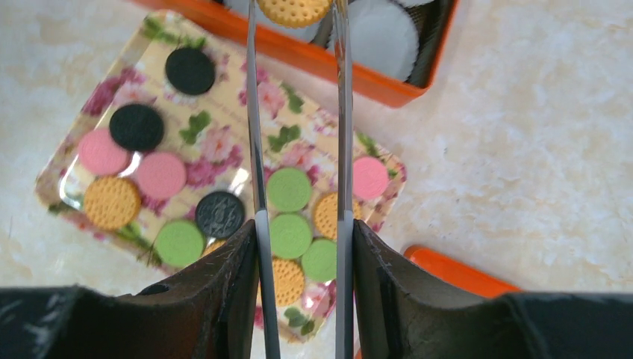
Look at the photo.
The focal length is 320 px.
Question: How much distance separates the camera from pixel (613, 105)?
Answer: 382 mm

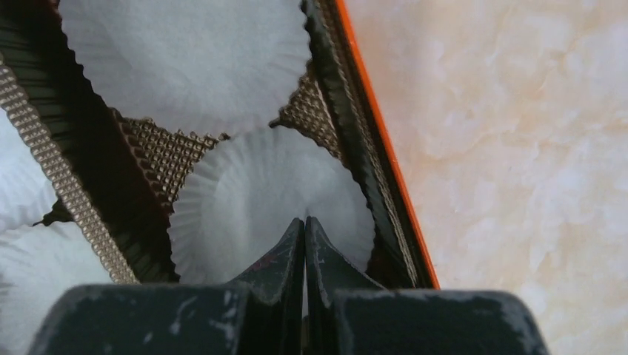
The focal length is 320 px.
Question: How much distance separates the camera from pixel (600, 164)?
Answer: 173 mm

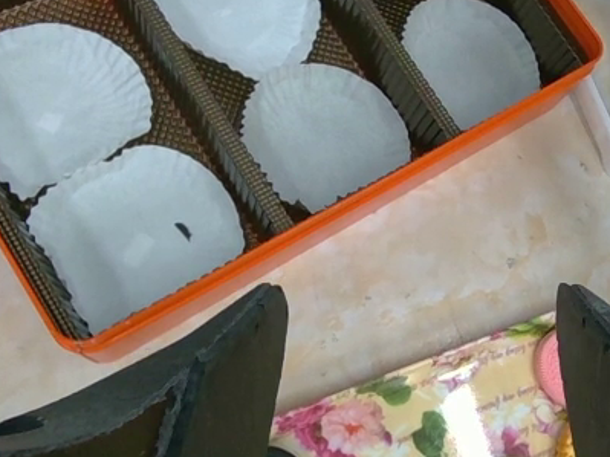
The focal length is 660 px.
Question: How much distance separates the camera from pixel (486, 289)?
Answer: 370 mm

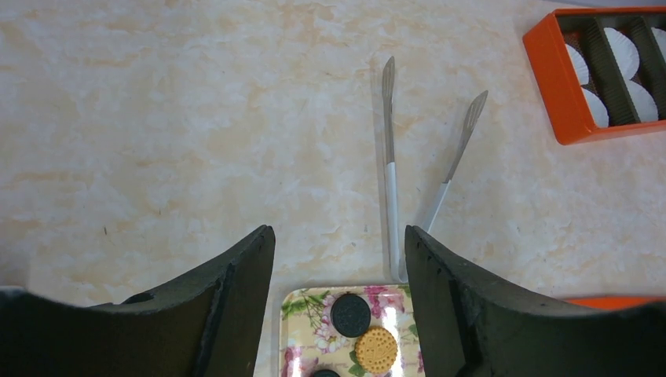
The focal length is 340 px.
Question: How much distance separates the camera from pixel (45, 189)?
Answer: 357 mm

